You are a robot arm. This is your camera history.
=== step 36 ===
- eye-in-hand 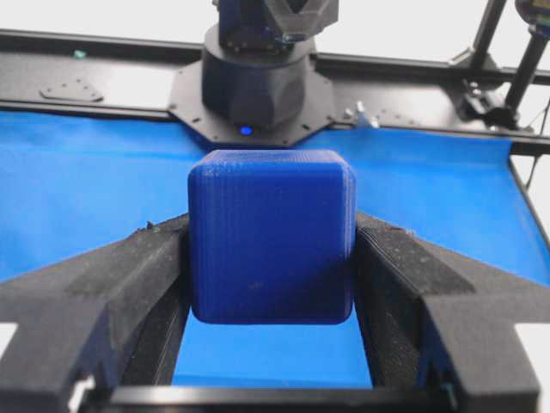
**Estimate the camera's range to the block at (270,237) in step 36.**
13.6 centimetres

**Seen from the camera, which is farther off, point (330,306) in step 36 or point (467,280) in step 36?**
Point (330,306) in step 36

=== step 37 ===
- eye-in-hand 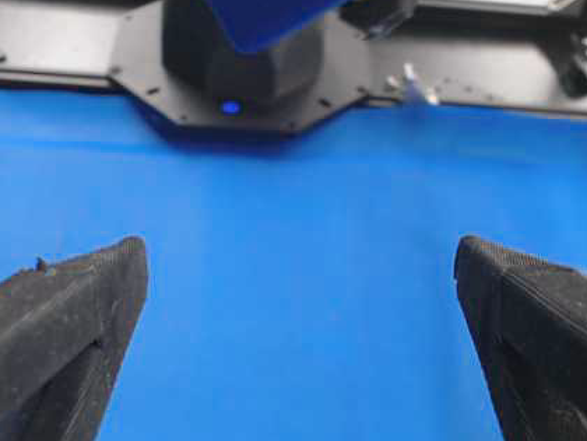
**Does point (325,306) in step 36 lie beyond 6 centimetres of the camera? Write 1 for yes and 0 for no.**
1

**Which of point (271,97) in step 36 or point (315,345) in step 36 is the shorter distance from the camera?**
Point (315,345) in step 36

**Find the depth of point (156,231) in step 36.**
13.9 centimetres

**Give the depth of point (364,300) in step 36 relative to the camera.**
14.4 centimetres

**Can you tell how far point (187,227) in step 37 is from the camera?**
57.8 centimetres

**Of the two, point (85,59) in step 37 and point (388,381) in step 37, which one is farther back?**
Point (85,59) in step 37

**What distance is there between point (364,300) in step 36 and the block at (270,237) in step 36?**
3.1 centimetres

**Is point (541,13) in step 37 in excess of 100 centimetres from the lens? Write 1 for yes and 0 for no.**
0

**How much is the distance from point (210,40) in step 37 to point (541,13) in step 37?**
34.5 centimetres

